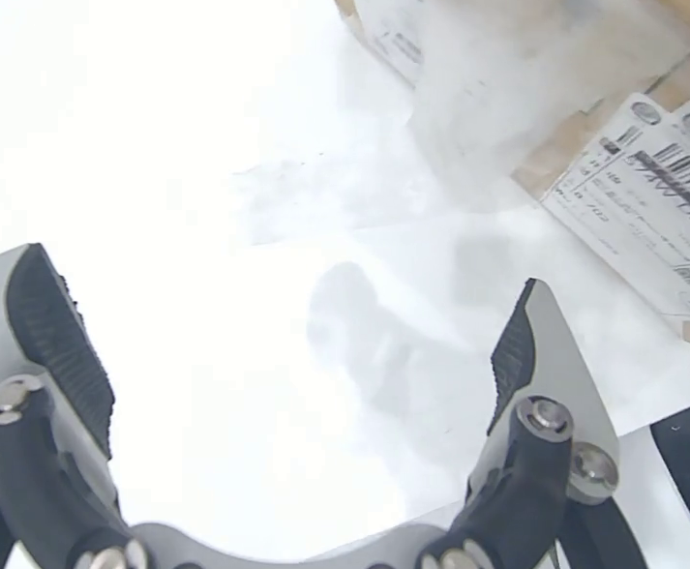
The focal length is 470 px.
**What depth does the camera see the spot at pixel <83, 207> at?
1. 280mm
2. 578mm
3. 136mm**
1

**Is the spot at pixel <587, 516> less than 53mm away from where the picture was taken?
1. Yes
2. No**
2

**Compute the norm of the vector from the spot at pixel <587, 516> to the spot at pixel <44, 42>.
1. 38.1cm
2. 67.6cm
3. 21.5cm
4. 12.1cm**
1

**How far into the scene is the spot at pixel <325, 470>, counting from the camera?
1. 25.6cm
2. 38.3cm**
1

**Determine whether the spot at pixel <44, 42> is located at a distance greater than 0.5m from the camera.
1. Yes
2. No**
2

